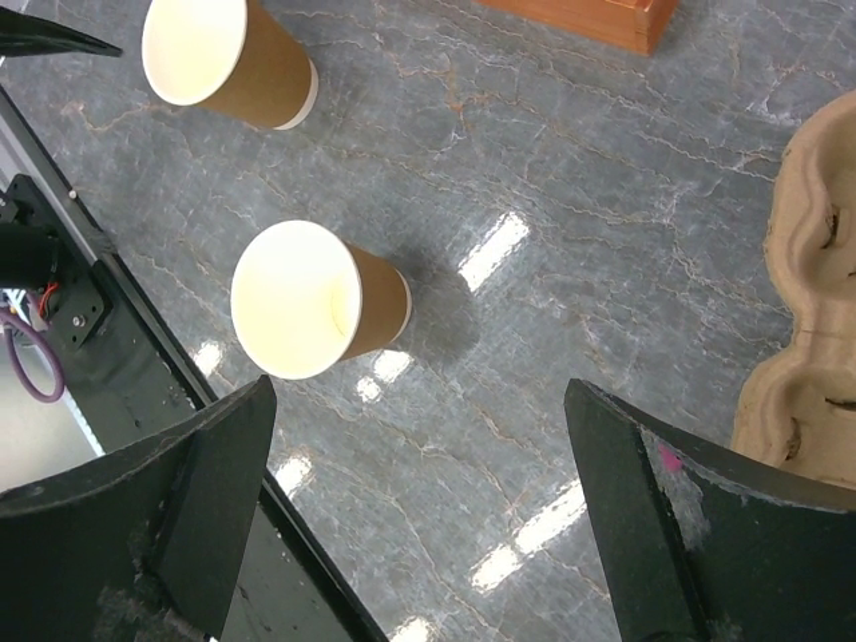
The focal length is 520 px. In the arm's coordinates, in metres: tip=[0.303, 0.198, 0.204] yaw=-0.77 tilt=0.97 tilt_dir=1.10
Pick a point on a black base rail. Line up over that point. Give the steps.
Black base rail: at (149, 388)
Spot straight below the gripper: (542, 368)
Gap right in the image ≈ -0.351 m
Gap up in the image ≈ -0.023 m
Image right, in the arm's axes = (cos(yaw), sin(yaw)) = (cos(-0.77), sin(-0.77)) = (0.718, -0.696)
Image up, in the arm's axes = (-sin(yaw), cos(yaw)) = (0.696, 0.718)
Move = gap right × image right + gap up × image up = -0.351 × (0.718, -0.696) + (-0.023) × (0.696, 0.718) = (-0.268, 0.228) m
Target = tip + move = (0.303, 0.198) + (-0.268, 0.228) = (0.035, 0.426) m
Length of the move = √((-0.268)² + 0.228²) = 0.352 m
Lined up before moving (within 0.02 m)? 0.352 ≥ 0.02, so no
